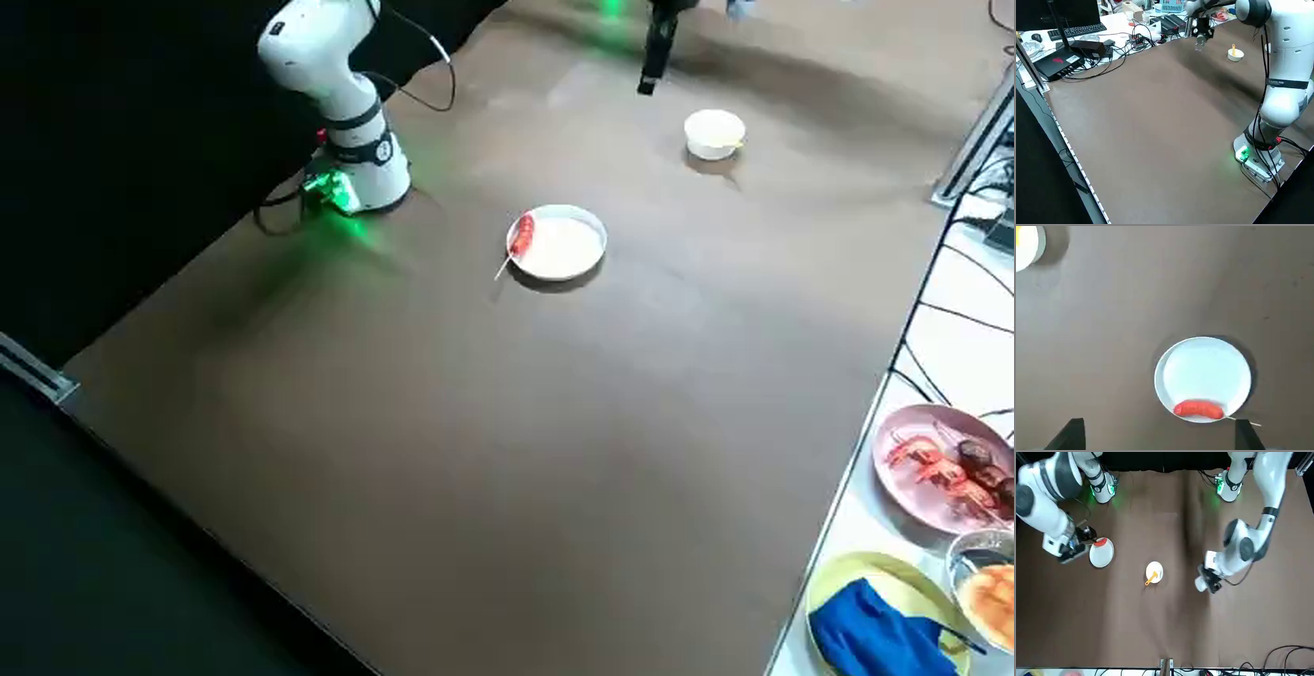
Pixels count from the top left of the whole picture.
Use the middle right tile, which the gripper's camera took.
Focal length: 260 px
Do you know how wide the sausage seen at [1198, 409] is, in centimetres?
about 3.0 centimetres
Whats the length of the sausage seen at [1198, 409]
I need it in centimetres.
about 9.4 centimetres
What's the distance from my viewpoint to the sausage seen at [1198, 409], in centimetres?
about 49.5 centimetres
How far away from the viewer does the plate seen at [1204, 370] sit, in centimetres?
about 49.6 centimetres
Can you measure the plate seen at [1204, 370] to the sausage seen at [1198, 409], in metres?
about 0.078 metres
